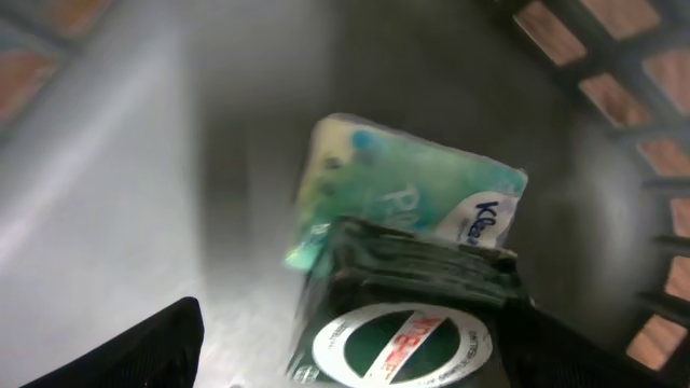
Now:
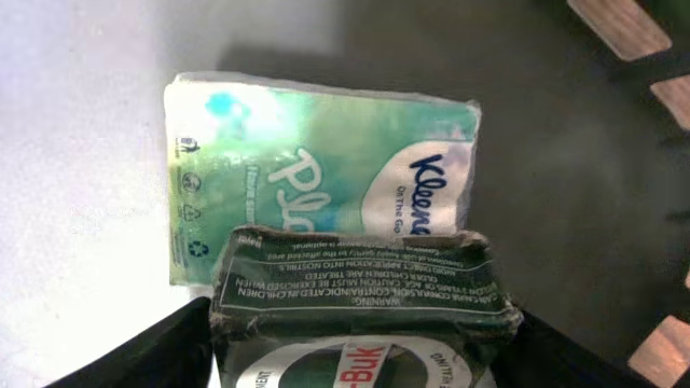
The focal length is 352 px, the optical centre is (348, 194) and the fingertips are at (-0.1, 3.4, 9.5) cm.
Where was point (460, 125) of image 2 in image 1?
[514, 185]
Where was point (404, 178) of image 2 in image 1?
[470, 213]
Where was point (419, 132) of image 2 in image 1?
[487, 184]
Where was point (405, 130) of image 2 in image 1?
[478, 182]
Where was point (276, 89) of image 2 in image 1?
[400, 137]
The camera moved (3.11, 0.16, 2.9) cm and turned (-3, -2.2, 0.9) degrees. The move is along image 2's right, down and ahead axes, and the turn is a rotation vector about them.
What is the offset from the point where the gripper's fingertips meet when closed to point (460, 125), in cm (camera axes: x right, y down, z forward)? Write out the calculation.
In image 1: (514, 185)
Lens distortion: small
Without the rotation = (514, 185) rotated by (3, 2.2, -0.9) degrees = (531, 163)
Disparity in x = 531 - 460 = 71 px
Pixels from centre = 531 - 348 = 183 px
Depth = (focal length · move right - pixels from centre · move ahead) / disparity = (352 · 3.11 - 183 · 2.9) / 71 = (1094.72 - 530.7) / 71 = 564.02 / 71 = 7.9 cm
Right of the camera = (x - centre x) · depth / focal length = (460 - 348) · 7.9 / 352 = 2.5 cm
Down from the camera = (y - centre y) · depth / focal length = (125 - 194) · 7.9 / 352 = -1.5 cm
From the fingertips = (right, down, depth) - fingertips = (2.5, -1.5, 7.9) - (-0.1, 3.4, 9.5) = (2.6, -4.9, -1.6) cm
If I closed now, would that point be between the fingertips? no
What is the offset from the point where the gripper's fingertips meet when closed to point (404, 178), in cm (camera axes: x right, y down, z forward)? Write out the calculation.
In image 1: (470, 213)
Lens distortion: small
Without the rotation = (470, 213) rotated by (3, 2.2, -0.9) degrees = (485, 193)
Disparity in x = 485 - 404 = 81 px
Pixels from centre = 485 - 348 = 137 px
Depth = (focal length · move right - pixels from centre · move ahead) / disparity = (352 · 3.11 - 137 · 2.9) / 81 = (1094.72 - 397.3) / 81 = 697.42 / 81 = 8.6 cm
Right of the camera = (x - centre x) · depth / focal length = (404 - 348) · 8.6 / 352 = 1.4 cm
Down from the camera = (y - centre y) · depth / focal length = (178 - 194) · 8.6 / 352 = -0.4 cm
From the fingertips = (right, down, depth) - fingertips = (1.4, -0.4, 8.6) - (-0.1, 3.4, 9.5) = (1.5, -3.8, -0.9) cm
If I closed now, would that point be between the fingertips? no
